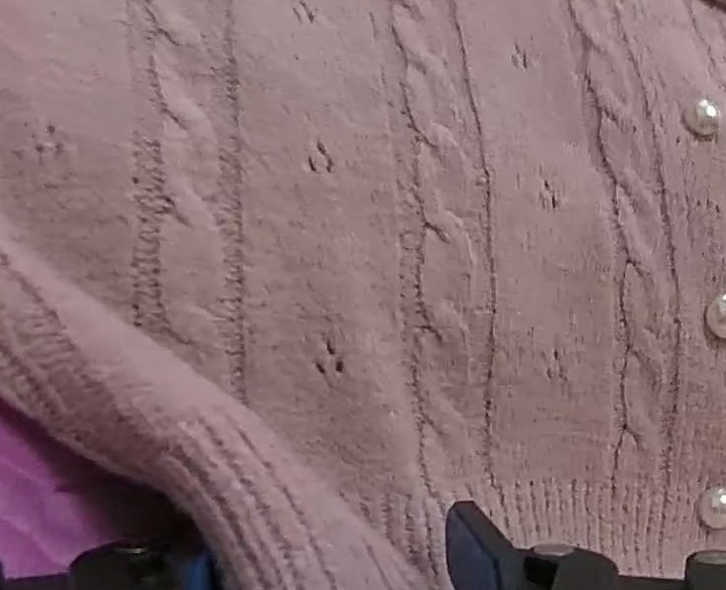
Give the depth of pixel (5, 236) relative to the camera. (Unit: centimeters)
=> 13.6 cm
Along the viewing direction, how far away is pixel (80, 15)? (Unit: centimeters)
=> 16.6 cm
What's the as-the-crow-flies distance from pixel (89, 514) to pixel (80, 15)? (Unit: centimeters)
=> 12.0 cm
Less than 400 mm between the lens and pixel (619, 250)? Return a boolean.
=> true
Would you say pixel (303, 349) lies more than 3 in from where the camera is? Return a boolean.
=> true
